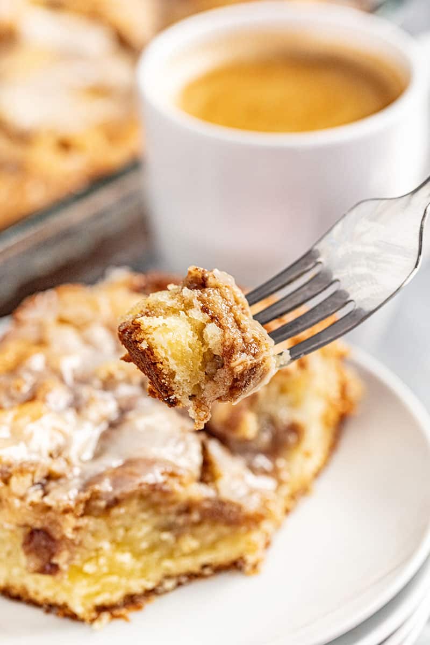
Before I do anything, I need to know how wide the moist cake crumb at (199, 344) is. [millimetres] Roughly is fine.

30

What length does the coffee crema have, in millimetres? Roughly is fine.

70

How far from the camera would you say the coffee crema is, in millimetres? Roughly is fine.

414

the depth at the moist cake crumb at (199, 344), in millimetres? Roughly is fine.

267

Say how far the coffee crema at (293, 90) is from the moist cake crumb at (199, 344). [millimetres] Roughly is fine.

168

